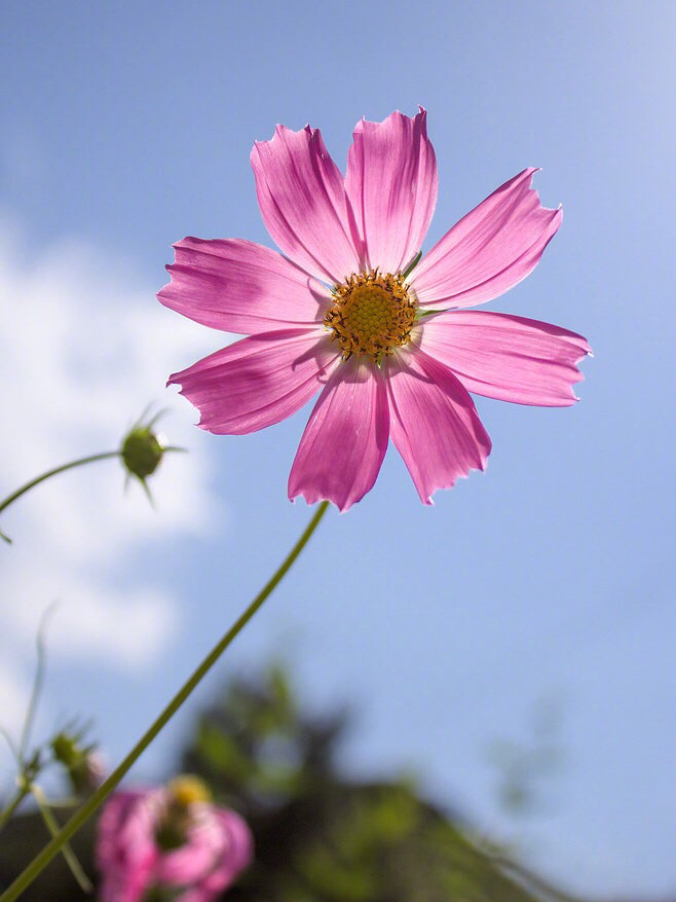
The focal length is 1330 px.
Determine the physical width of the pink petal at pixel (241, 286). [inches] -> 0.6 inches
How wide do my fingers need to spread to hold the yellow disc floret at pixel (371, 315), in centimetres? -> 1.5 centimetres
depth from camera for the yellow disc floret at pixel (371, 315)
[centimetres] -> 24.1 centimetres
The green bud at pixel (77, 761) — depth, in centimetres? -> 22.5 centimetres
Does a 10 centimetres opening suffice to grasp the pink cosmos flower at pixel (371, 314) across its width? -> Yes
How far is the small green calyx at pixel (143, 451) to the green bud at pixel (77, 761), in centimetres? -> 5.4 centimetres
